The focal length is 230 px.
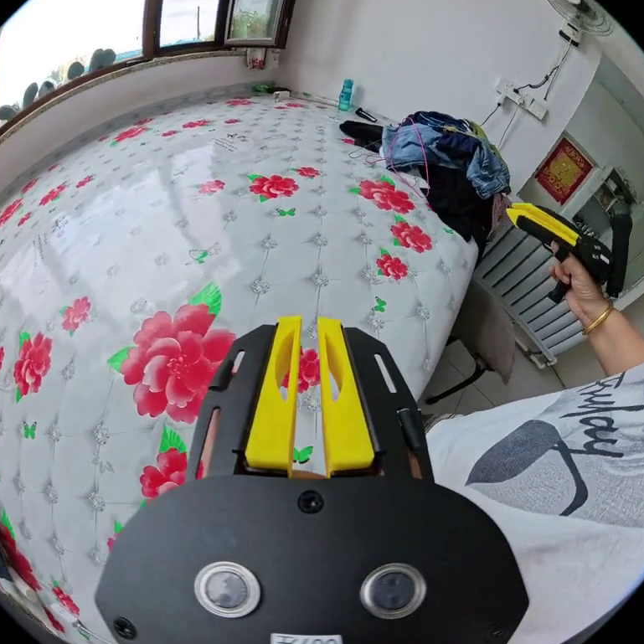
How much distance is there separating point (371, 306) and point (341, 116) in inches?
56.87

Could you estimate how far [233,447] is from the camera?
0.203 feet

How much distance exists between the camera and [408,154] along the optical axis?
2.456 feet

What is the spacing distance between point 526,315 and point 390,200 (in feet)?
4.786

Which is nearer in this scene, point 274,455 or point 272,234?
point 274,455

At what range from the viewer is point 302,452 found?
0.298 m

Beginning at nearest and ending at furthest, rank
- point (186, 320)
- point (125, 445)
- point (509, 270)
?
point (125, 445), point (186, 320), point (509, 270)

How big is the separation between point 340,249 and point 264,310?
232 millimetres

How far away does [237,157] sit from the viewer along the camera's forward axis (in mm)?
650

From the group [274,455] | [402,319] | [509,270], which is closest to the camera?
[274,455]

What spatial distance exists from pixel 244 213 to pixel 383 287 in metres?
0.365

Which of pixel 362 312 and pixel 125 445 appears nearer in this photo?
pixel 125 445

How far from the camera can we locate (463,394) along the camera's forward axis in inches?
52.88

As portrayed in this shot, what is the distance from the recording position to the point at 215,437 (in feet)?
0.210

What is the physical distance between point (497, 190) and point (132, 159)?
55.52 inches

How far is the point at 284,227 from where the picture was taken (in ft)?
1.676

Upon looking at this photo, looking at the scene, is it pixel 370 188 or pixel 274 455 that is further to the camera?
pixel 370 188

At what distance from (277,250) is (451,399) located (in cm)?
139.0

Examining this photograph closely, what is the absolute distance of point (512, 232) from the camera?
1101mm

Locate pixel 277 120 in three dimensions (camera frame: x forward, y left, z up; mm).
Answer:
(918, 220, 1023)

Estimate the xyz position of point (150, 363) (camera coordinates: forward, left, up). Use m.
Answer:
(0.305, 0.267, -0.066)

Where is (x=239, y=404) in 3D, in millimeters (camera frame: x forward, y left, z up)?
(74, 28, -28)

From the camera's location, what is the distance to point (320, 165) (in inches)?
28.10
